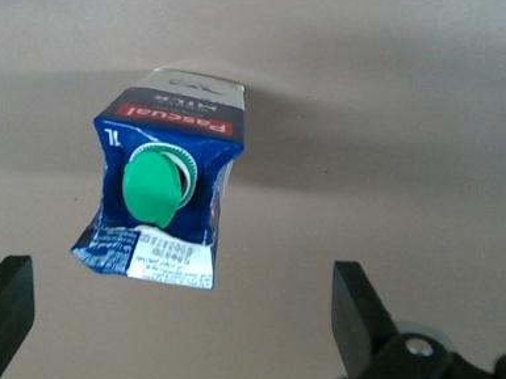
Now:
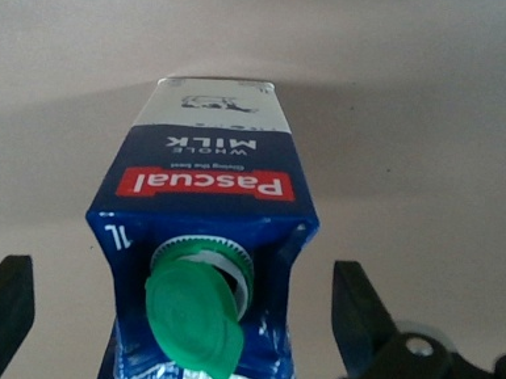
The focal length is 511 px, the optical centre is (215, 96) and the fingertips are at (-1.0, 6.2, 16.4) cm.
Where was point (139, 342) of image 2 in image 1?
[114, 209]
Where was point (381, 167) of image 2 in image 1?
[321, 168]
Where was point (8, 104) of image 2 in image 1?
[31, 69]
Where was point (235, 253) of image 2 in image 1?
[186, 159]
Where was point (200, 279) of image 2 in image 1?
[161, 164]
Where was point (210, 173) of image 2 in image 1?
[180, 114]
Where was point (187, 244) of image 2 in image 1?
[156, 148]
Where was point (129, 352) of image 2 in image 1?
[106, 211]
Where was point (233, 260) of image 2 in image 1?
[184, 162]
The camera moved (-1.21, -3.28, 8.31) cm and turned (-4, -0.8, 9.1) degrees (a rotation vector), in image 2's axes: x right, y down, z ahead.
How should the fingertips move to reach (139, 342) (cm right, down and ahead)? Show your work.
Same point in image 1: (114, 209)
Lens distortion: small
Corrected for the turn = (114, 209) rotated by (4, 0.8, -9.1) degrees = (139, 186)
Parallax in y = 186 - 342 = -156 px
Pixels from centre = 186 - 96 = 90 px
Depth = (focal length * move down - pixels from centre * move ahead) / parallax = (511 * (-3.28) - 90 * 8.31) / (-156) = (-1676.08 - 747.9) / (-156) = -2423.98 / (-156) = 15.5 cm
Right of the camera = (x - centre x) * depth / focal length = (139 - 215) * 15.5 / 511 = -2.3 cm
Down from the camera = (y - centre y) * depth / focal length = (342 - 96) * 15.5 / 511 = 7.5 cm
Offset = (right, down, depth) - fingertips = (-2.3, 7.5, 15.5) - (-1.0, 6.2, 16.4) = (-1.3, 1.3, -0.9) cm
Between the fingers? maybe
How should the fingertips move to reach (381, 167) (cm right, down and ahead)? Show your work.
Same point in image 1: (321, 168)
Lens distortion: small
Corrected for the turn = (321, 168) rotated by (4, 0.8, -9.1) degrees = (335, 114)
Parallax in y = 114 - 167 = -53 px
Pixels from centre = 114 - 96 = 18 px
Depth = (focal length * move down - pixels from centre * move ahead) / parallax = (511 * (-3.28) - 18 * 8.31) / (-53) = (-1676.08 - 149.58) / (-53) = -1825.66 / (-53) = 34.4 cm
Right of the camera = (x - centre x) * depth / focal length = (381 - 215) * 34.4 / 511 = 11.2 cm
Down from the camera = (y - centre y) * depth / focal length = (167 - 96) * 34.4 / 511 = 4.8 cm
Offset = (right, down, depth) - fingertips = (11.2, 4.8, 34.4) - (-1.0, 6.2, 16.4) = (12.2, -1.4, 18.0) cm
Between the fingers? no
